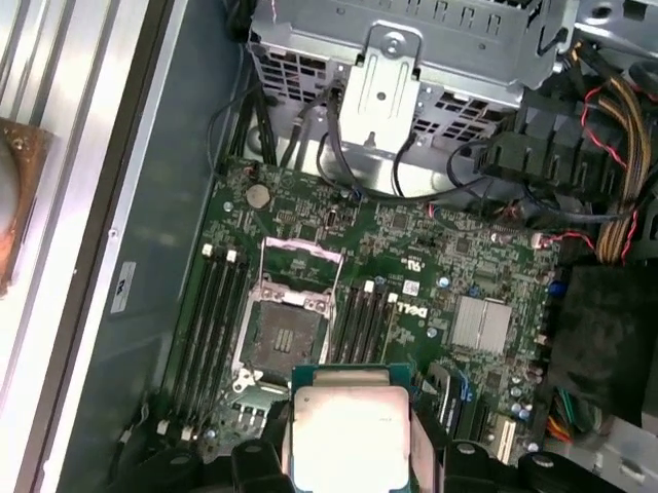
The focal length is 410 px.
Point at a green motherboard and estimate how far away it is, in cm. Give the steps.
Pixel: (435, 290)
Edge pixels: (185, 297), (540, 371)
Span in the image = √((540 − 185)² + (371 − 297)²) = 363 px
Actual span ≈ 30.7 cm
Depth = focal length × actual span / span in the image = 410 × 30.7 / 363 = 34.7 cm
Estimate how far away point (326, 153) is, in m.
0.367
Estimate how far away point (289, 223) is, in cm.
35.0
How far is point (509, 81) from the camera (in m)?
0.274
